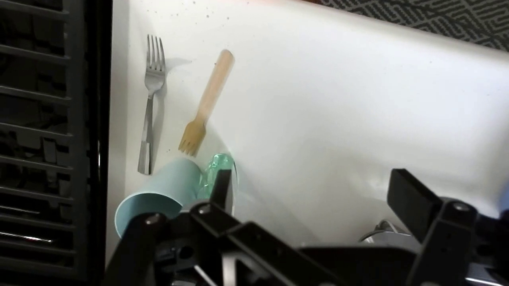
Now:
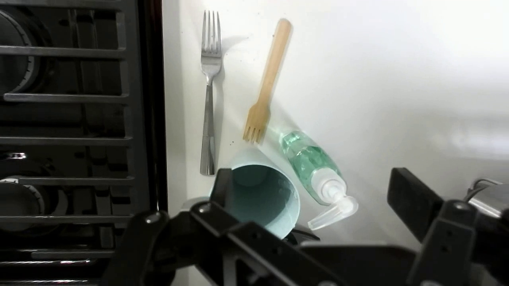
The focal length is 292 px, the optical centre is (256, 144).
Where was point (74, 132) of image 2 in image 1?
[27, 116]
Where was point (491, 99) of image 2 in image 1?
[410, 154]
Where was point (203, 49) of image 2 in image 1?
[148, 65]
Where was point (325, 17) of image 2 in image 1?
[266, 55]
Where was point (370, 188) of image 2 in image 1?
[288, 209]
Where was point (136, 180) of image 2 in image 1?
[75, 170]
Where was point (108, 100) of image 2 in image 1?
[52, 100]
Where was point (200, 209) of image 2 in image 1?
on the gripper
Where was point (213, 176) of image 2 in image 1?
[149, 175]
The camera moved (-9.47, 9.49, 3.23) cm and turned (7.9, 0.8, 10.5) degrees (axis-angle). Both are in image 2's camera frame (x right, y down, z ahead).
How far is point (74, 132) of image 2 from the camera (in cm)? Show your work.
Same point in image 1: (27, 116)
Lens distortion: small
Without the rotation = (27, 116) rotated by (-7.9, -0.8, -10.5) degrees = (21, 199)
Parallax in y = 199 - 132 = 67 px
Pixels from centre = 199 - 144 = 55 px
Depth = (focal length × move down - pixels from centre × move ahead) / parallax = (292 × 9.49 - 55 × 3.23) / 67 = (2771.08 - 177.65) / 67 = 2593.43 / 67 = 38.7 cm
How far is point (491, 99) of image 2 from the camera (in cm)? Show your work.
Same point in image 1: (410, 154)
Lens distortion: small
Without the rotation = (410, 154) rotated by (-7.9, -0.8, -10.5) degrees = (409, 166)
Parallax in x = 409 - 491 = -82 px
Pixels from centre = 409 - 256 = 153 px
Depth = (focal length × move right - pixels from centre × move ahead) / parallax = (292 × (-9.47) - 153 × 3.23) / (-82) = (-2765.24 - 494.19) / (-82) = -3259.43 / (-82) = 39.7 cm
